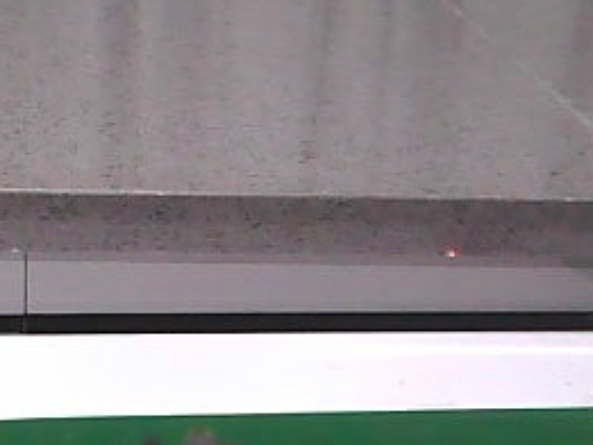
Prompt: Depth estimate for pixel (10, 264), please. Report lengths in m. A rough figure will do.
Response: Pixel (10, 264) sits about 0.63 m away.

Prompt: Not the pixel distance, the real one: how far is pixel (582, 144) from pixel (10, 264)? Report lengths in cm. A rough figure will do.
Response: Roughly 37 cm in a straight line.

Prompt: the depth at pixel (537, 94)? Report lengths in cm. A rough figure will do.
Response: 83 cm or so.

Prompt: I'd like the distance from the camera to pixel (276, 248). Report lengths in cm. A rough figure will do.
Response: About 64 cm from the camera.

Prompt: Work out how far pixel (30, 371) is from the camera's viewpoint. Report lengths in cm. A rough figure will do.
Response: About 61 cm.

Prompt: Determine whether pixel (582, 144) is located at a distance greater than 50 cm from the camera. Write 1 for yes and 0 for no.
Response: 1

